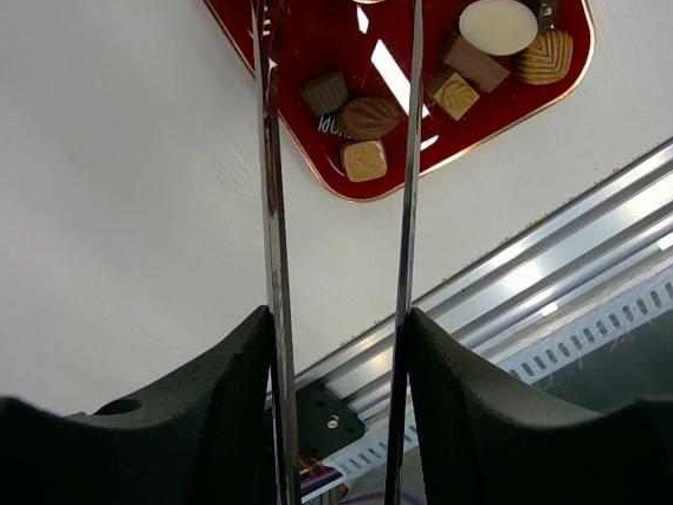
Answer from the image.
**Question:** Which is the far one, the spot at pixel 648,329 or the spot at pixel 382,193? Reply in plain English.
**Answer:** I think the spot at pixel 648,329.

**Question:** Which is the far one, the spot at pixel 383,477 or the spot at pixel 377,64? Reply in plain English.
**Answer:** I think the spot at pixel 383,477.

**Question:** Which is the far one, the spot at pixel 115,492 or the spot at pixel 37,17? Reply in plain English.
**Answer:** I think the spot at pixel 37,17.

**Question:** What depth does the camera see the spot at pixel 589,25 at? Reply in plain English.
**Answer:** 23.7 centimeters, roughly.

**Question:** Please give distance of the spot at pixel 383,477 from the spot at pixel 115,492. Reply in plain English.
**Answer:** About 43.0 centimeters.

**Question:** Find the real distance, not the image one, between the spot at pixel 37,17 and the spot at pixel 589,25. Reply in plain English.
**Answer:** About 29.0 centimeters apart.

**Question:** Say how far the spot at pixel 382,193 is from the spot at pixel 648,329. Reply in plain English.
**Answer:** They're about 25.2 centimeters apart.

